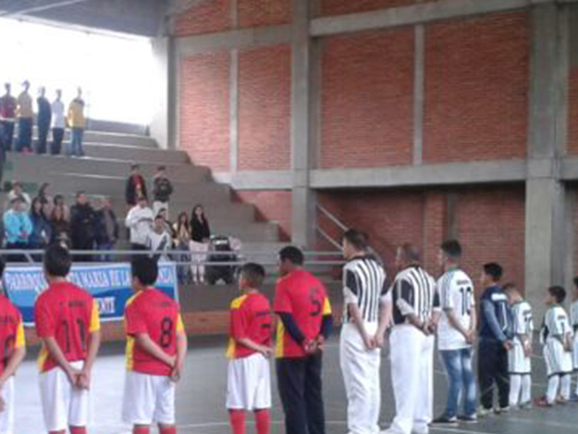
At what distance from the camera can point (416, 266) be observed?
548 inches

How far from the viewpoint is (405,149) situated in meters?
35.5

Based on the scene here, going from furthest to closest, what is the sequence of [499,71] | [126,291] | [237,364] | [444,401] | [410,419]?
[499,71] → [126,291] → [444,401] → [410,419] → [237,364]

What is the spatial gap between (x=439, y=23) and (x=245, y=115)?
6.87 meters

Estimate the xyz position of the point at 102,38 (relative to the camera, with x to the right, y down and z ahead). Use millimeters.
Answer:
(-5815, -5557, 39917)

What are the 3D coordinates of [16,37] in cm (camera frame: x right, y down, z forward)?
(-786, -519, 3677)

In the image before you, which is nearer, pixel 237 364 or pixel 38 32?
pixel 237 364

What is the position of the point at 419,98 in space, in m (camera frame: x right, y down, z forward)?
(3.45, -3.15, 35.06)

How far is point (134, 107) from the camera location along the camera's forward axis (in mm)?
41140

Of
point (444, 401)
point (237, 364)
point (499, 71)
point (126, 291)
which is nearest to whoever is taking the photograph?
point (237, 364)

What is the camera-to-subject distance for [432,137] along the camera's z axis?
3484 centimetres

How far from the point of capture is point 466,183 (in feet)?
113

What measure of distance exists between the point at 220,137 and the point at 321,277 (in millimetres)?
5989

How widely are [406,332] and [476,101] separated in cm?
2094

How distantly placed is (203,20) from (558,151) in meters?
12.5

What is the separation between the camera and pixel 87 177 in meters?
33.1

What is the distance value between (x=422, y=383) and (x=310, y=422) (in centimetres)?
211

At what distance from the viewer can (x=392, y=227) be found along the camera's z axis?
3666 cm

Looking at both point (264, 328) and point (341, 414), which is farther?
point (341, 414)

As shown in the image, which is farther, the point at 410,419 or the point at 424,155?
the point at 424,155

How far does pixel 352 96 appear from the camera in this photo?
3645cm

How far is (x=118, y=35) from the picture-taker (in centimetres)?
4004

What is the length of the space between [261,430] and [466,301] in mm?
4408
